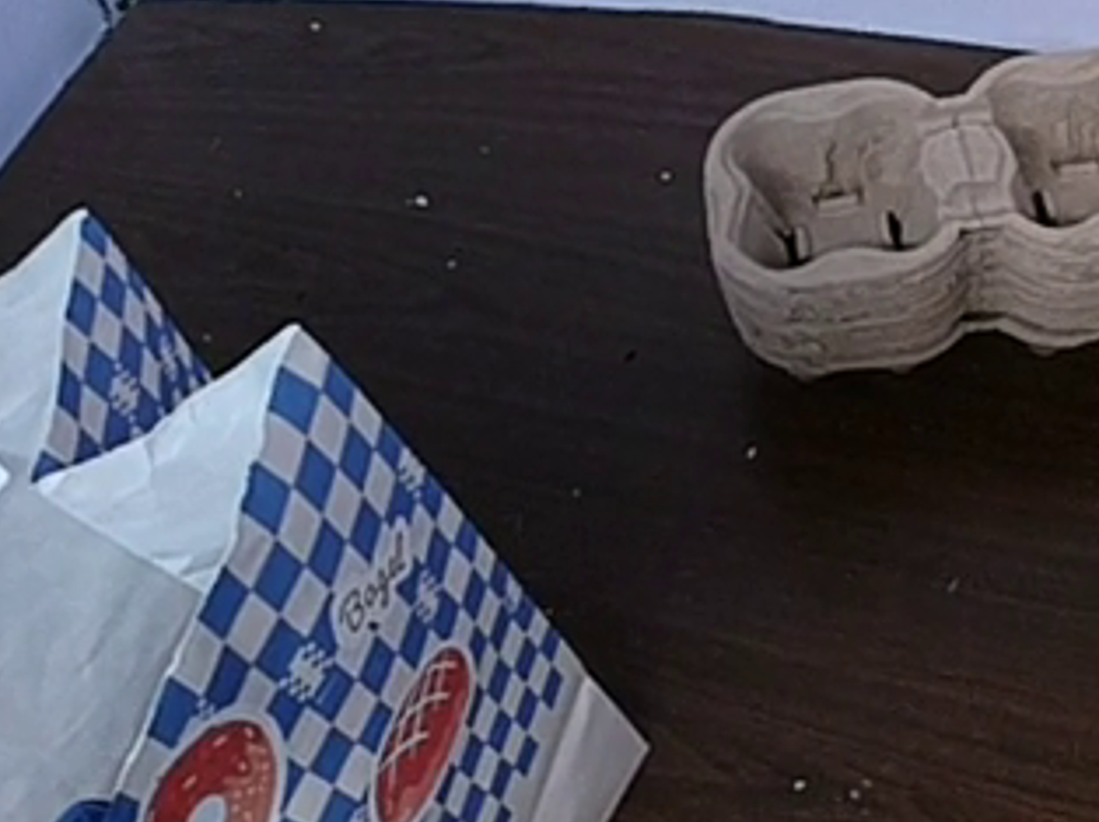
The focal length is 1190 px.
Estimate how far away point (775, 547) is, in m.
0.491
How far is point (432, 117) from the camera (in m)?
0.708
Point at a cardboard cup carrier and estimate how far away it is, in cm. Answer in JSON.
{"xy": [971, 197], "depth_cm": 44.8}
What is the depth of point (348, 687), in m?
0.275
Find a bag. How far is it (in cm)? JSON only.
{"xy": [320, 736], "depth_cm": 26.9}
